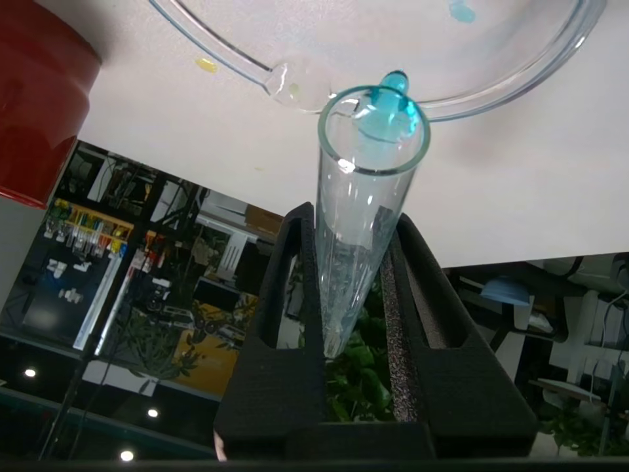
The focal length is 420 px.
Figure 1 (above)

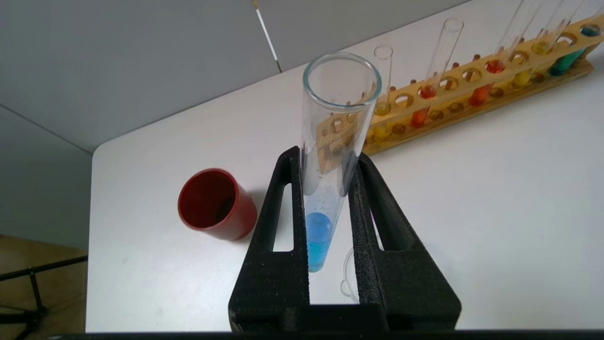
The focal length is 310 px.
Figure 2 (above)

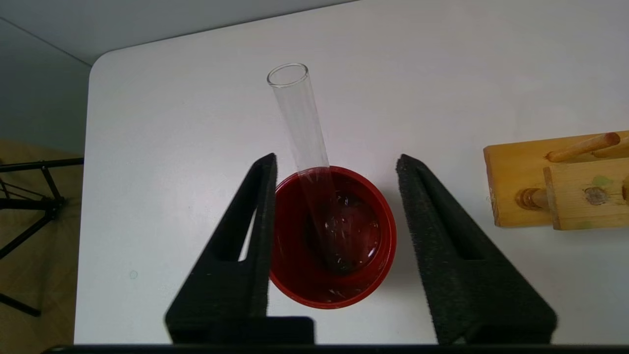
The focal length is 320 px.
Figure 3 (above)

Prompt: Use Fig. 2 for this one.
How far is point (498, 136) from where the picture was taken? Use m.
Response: Maybe 0.430 metres.

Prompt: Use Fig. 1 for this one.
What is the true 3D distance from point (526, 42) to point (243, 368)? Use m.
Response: Around 0.122 metres, point to point.

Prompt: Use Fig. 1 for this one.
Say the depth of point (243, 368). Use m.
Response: Looks like 0.079 metres.

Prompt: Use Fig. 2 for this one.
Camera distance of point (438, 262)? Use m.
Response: Maybe 0.377 metres.

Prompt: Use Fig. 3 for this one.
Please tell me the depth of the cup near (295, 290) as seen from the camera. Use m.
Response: About 0.189 metres.

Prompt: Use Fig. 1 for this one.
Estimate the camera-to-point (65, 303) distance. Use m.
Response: It's 3.640 metres away.

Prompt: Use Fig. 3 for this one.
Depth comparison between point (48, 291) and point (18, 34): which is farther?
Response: The farther one is point (48, 291).

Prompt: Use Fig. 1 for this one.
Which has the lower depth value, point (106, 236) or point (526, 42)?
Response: point (526, 42)

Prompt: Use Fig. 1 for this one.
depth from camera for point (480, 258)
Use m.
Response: Somewhere near 0.377 metres.

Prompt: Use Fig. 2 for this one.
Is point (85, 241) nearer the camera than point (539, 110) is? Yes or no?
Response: No.

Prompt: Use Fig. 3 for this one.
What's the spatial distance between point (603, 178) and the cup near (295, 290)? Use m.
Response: It's about 0.177 metres.

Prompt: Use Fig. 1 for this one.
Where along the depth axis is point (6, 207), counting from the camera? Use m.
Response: It's 0.694 metres away.

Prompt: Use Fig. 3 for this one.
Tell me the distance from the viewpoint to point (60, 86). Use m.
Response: Roughly 0.432 metres from the viewpoint.

